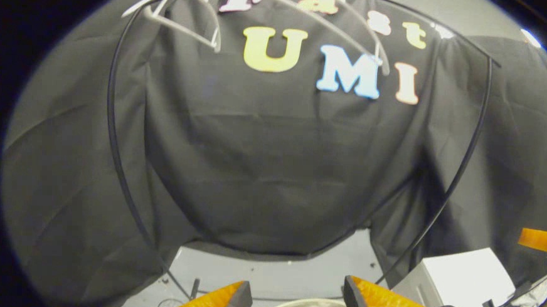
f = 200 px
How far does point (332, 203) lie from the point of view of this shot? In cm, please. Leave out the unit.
114
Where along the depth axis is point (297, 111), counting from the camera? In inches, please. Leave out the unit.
39
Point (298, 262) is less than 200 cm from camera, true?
yes
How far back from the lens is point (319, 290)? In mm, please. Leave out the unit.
835
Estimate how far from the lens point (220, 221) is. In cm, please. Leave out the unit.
107
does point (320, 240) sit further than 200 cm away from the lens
no
